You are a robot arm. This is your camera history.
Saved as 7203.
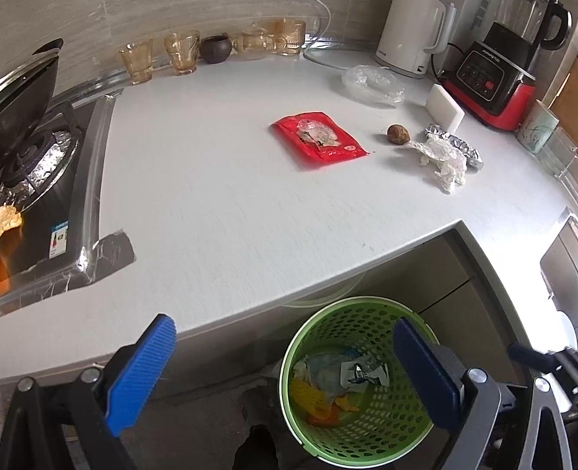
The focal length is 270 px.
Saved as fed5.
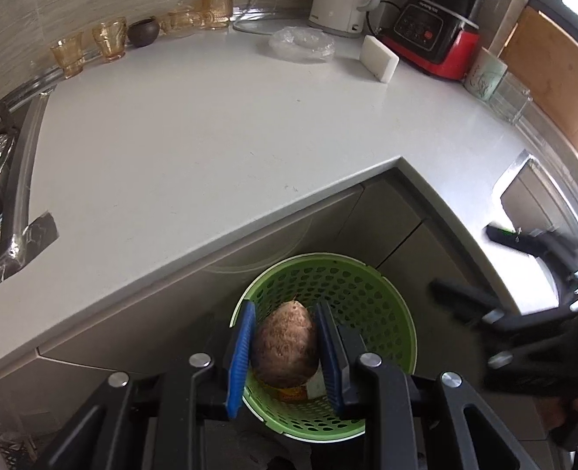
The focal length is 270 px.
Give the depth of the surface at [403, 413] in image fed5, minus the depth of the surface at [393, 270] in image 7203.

-36.9 cm

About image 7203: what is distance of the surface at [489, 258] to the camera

27.0 cm

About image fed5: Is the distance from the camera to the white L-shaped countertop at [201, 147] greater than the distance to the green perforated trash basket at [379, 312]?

No

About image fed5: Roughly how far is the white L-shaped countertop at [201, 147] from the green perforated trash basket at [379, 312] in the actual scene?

35.7 cm

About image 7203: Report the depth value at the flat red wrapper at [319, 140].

34.3 cm

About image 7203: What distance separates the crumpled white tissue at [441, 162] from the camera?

31.7 cm

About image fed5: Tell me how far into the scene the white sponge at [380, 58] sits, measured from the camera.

38.0 cm

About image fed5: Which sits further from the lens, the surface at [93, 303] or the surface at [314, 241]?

The surface at [314, 241]

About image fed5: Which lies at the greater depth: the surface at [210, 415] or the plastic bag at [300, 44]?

The plastic bag at [300, 44]

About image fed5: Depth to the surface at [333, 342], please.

8.5 cm

